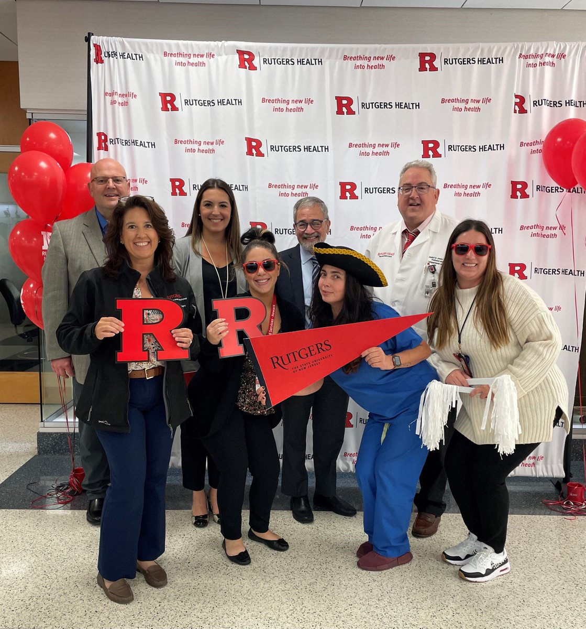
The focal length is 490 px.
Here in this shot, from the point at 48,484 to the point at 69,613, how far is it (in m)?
1.48

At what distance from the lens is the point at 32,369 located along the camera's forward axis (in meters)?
5.38

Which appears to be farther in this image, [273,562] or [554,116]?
[554,116]

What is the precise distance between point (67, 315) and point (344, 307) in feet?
3.99

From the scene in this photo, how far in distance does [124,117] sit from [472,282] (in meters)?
2.56

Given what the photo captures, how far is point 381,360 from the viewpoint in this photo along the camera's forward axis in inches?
87.6

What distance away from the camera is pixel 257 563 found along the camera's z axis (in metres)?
2.50

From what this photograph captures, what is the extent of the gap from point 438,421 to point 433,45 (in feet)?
8.58

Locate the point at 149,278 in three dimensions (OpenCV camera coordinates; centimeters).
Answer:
(-62, -16, 214)

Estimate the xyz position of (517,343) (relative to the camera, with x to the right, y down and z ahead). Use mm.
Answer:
(1007, 131, 2217)

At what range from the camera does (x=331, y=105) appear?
3465 mm

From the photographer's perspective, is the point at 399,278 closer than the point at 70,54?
Yes

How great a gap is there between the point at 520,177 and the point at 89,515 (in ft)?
11.6

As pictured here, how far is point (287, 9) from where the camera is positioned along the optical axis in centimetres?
413

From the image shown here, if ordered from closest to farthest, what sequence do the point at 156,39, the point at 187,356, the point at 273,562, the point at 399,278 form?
the point at 187,356
the point at 273,562
the point at 399,278
the point at 156,39

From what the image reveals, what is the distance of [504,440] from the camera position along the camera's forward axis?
7.07ft

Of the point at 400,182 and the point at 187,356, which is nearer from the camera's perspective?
the point at 187,356

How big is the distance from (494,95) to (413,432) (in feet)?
8.12

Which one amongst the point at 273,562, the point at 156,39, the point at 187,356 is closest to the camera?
the point at 187,356

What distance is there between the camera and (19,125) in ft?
16.7

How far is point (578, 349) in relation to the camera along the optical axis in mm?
3484

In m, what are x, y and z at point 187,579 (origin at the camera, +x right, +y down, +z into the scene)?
(-0.51, 1.27, 2.36)

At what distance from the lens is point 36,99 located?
4105mm
